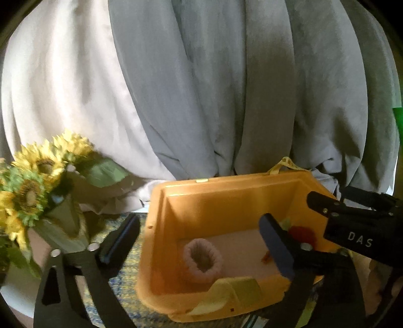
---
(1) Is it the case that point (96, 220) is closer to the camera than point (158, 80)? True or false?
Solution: false
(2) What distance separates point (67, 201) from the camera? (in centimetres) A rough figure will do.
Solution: 20
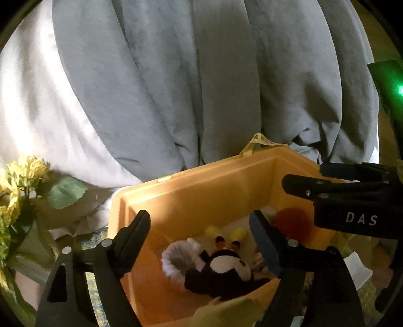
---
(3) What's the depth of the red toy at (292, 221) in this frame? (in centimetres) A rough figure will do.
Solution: 20
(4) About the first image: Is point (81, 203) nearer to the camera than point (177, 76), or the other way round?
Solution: point (177, 76)
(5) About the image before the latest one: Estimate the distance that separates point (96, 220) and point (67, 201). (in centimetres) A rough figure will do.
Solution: 14
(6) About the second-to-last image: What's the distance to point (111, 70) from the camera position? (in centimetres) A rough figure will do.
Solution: 25
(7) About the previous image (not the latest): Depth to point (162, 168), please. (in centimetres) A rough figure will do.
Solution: 39
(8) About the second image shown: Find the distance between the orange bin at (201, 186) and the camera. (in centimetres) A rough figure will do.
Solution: 22
